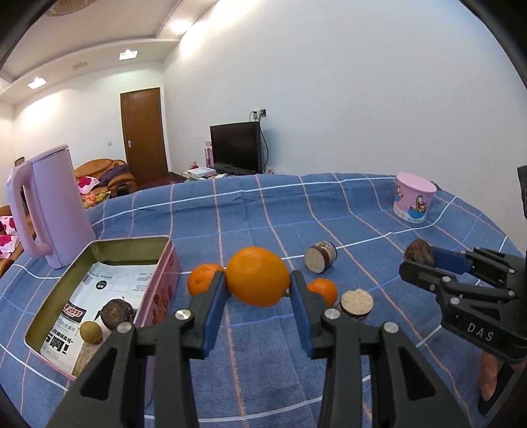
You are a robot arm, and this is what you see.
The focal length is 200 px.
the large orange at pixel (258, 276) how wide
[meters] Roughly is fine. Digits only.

0.04

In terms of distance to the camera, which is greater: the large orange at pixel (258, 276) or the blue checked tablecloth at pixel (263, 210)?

blue checked tablecloth

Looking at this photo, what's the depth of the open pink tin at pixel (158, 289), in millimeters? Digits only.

171

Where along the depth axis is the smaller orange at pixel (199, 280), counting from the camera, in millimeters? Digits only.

190

